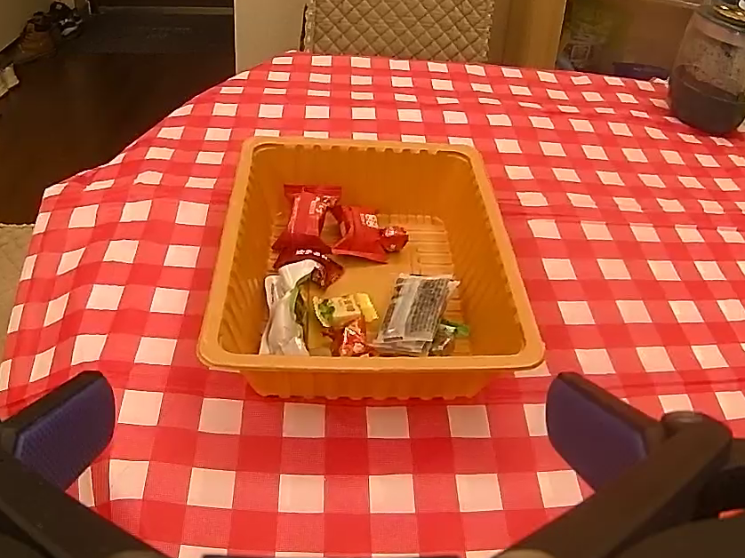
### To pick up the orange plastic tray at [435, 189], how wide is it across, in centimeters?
21.6 cm

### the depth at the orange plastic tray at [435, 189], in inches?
24.1 in

